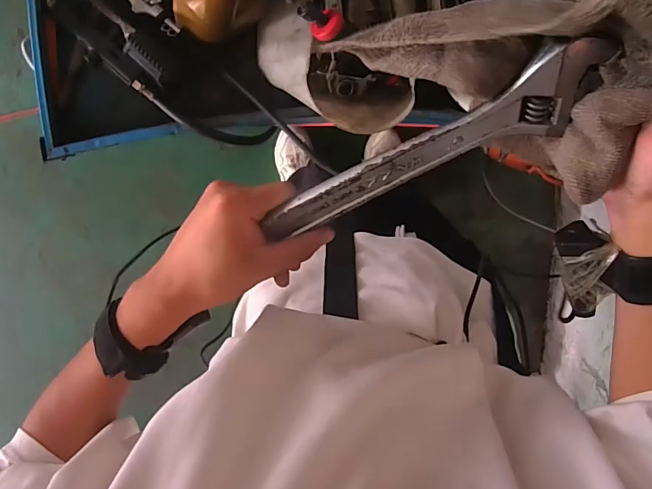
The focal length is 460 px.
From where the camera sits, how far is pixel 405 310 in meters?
0.40

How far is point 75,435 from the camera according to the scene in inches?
10.50

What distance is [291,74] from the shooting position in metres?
0.51

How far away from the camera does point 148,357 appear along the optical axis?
0.29 metres

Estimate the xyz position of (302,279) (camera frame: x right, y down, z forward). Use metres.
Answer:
(-0.023, 0.035, 0.454)

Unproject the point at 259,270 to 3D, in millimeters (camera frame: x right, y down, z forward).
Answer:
(-43, 17, 296)

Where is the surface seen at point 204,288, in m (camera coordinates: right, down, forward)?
(-0.077, 0.027, 0.281)

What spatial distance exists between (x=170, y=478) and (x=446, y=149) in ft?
0.78

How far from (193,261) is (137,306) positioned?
51 millimetres

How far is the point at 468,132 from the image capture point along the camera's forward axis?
0.845 ft

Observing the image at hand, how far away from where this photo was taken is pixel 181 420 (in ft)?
0.74

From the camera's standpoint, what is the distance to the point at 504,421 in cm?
33.7

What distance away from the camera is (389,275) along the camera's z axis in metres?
0.44

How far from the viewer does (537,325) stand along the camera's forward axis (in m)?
1.61

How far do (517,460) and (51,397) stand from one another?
0.35 meters
